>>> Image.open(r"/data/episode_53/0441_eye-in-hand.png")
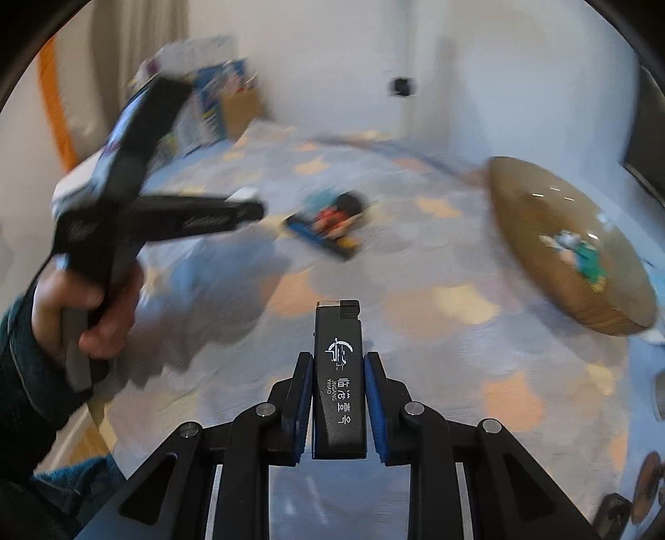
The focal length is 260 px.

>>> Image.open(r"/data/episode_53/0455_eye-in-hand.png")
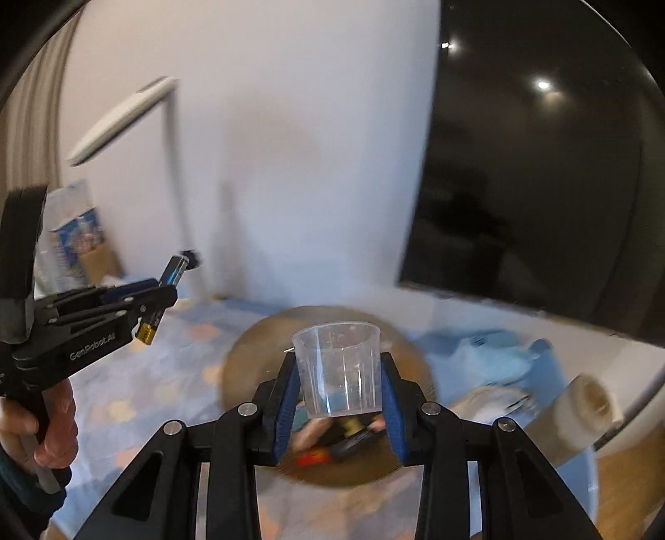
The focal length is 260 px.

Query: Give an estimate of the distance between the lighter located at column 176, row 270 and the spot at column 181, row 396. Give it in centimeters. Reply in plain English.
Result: Roughly 23.7 cm in a straight line.
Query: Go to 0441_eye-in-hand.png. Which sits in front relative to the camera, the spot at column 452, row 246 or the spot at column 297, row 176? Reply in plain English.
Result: Pretty sure it's the spot at column 452, row 246.
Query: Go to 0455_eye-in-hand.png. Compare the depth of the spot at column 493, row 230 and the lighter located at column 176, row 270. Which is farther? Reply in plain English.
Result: The spot at column 493, row 230 lies farther out.
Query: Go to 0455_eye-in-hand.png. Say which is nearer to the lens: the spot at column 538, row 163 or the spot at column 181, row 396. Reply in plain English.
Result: That would be the spot at column 538, row 163.
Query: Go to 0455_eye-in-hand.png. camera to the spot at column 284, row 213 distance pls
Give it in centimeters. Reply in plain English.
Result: Estimated at 39.3 cm.
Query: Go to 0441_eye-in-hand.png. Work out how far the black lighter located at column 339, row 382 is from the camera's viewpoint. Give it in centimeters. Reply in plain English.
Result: The camera is 10.9 cm from the black lighter located at column 339, row 382.
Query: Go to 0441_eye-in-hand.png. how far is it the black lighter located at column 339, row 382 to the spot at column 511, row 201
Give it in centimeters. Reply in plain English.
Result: Just about 18.5 cm.
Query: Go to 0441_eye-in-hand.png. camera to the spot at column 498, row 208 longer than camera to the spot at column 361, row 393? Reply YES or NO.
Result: YES
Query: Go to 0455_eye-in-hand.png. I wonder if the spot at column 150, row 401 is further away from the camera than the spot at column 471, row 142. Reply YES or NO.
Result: YES
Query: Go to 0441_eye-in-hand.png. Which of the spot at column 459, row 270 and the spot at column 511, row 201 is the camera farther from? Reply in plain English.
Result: The more distant is the spot at column 459, row 270.
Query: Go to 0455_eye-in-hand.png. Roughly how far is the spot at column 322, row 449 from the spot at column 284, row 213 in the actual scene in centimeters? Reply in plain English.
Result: 34.5 cm or so.
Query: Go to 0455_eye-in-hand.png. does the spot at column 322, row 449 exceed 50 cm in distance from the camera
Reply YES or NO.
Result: NO
